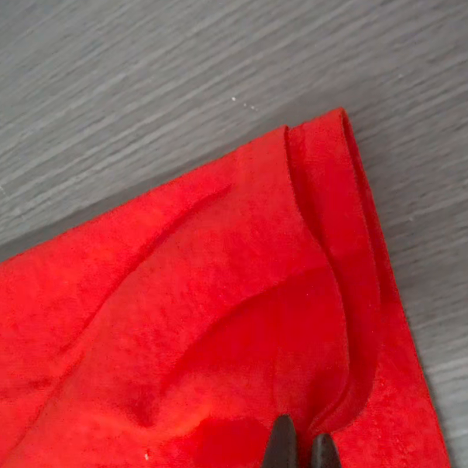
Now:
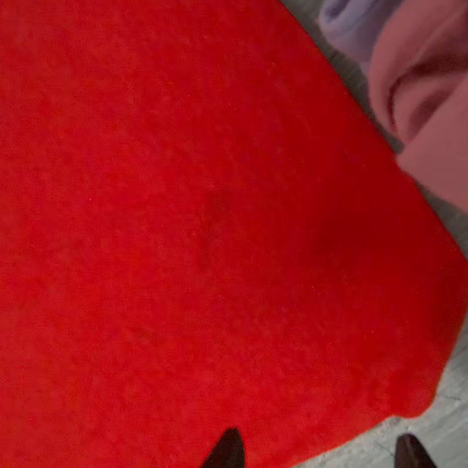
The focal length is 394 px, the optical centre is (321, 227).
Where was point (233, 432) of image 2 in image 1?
moved
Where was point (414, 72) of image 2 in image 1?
moved
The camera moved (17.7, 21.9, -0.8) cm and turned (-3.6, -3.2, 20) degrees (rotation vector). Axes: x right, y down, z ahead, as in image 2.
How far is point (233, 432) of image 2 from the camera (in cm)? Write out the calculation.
Same point in image 1: it moved, so can't triangulate
Depth ≈ 9.4 cm
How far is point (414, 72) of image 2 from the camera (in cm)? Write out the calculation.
Same point in image 1: it moved, so can't triangulate
Depth ≈ 7.7 cm
